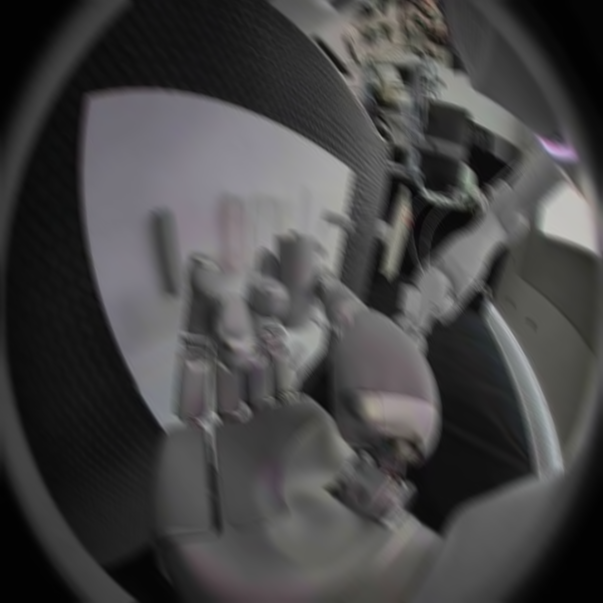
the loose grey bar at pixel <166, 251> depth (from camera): 9.9 centimeters
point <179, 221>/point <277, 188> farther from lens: Point <277, 188>
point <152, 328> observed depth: 10.9 centimeters
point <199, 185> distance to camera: 10.8 centimeters
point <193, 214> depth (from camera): 11.3 centimeters
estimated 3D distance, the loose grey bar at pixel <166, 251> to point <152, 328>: 5.4 centimeters
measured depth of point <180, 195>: 10.0 centimeters
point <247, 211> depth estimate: 15.3 centimeters
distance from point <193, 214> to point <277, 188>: 9.4 centimeters
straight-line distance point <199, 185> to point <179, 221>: 2.8 centimeters
